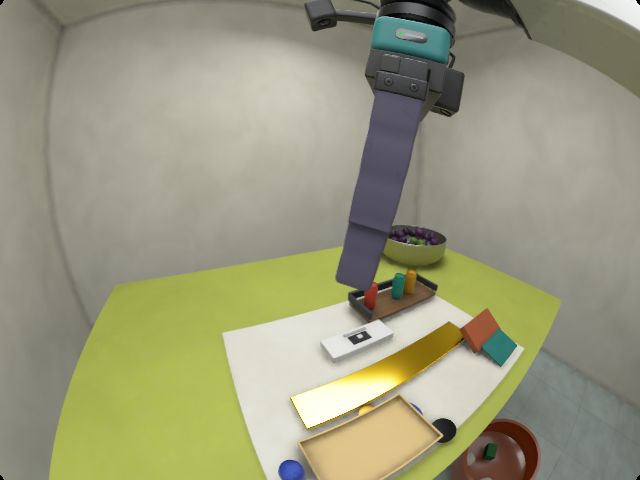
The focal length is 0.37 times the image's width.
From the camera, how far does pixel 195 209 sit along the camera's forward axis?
1.428m

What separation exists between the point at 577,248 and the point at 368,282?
1886mm

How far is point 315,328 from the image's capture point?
685 mm

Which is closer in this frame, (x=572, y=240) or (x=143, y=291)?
(x=143, y=291)

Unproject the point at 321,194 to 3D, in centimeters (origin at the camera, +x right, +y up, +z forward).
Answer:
(1.2, 35.0, 181.8)

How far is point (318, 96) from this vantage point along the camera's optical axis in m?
1.556

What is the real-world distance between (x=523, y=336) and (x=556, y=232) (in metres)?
1.177

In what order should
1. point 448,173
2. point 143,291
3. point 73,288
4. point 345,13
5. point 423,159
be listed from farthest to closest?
point 423,159
point 448,173
point 73,288
point 143,291
point 345,13

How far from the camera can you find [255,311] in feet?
2.513

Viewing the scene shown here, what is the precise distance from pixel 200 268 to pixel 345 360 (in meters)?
1.358

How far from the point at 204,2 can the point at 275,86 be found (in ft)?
2.983

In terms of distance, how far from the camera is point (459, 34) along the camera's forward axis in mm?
1287

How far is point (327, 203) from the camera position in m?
1.865

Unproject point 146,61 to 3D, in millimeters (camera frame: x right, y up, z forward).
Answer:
(-1119, 1151, 940)

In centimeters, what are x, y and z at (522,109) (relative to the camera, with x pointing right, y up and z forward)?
(149.2, 96.1, 112.1)

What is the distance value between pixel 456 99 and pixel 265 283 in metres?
0.920

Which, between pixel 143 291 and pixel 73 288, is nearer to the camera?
pixel 143 291

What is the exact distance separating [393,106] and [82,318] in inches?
87.68

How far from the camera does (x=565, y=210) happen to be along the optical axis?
100.1 centimetres

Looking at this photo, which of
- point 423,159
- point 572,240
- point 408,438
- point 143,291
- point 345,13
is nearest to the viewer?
point 345,13

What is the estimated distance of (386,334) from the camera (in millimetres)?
620

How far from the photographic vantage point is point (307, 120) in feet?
5.195
